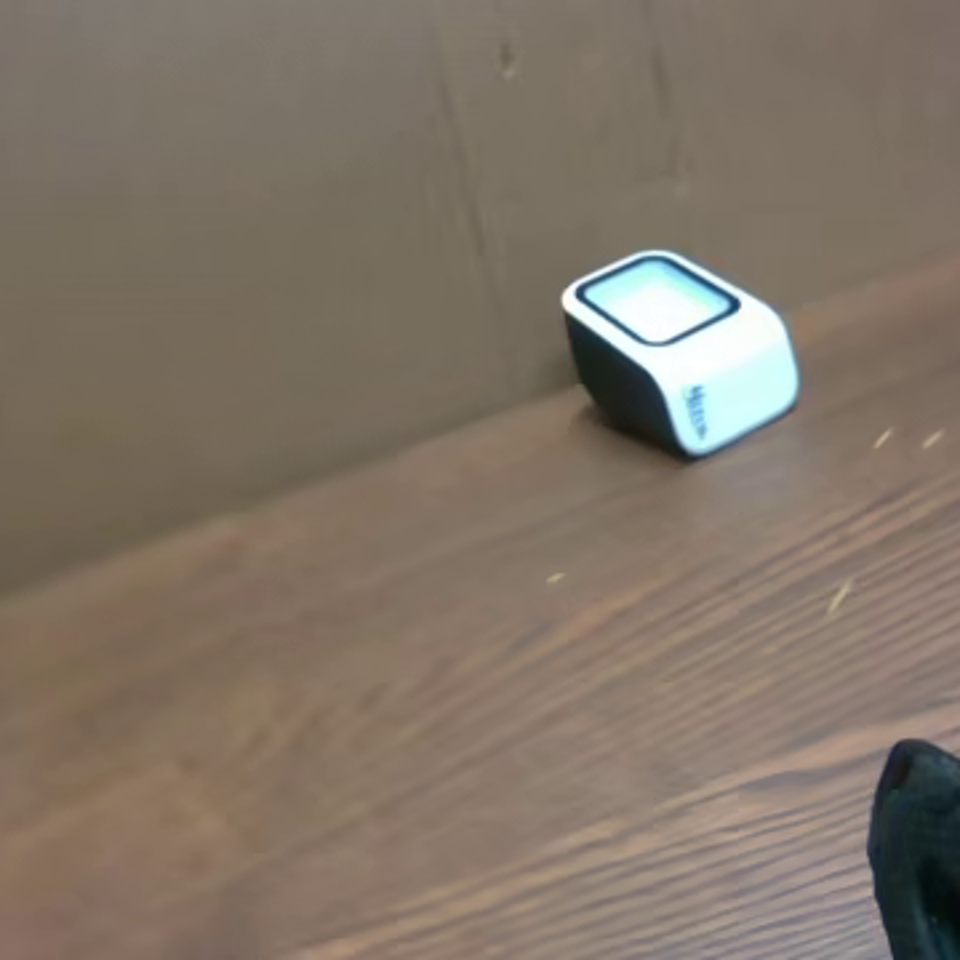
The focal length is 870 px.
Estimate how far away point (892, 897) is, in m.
0.083
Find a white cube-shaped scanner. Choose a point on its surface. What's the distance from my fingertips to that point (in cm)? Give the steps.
Where the fingertips would meet: pixel (392, 789), depth: about 9.5 cm
White cube-shaped scanner: pixel (678, 345), depth: about 49.0 cm
Forward = object depth - fingertip depth = 49.0 - 9.5 = 39.5 cm
Right of the fingertips: about 15.8 cm
Down from the fingertips: about -11.2 cm
Total distance = sqrt(forward^2 + right^2 + down^2) = sqrt(39.5^2 + 15.8^2 + (-11.2)^2) = 44.0 cm
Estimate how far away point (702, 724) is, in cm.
33.0
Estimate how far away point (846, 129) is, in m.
0.609
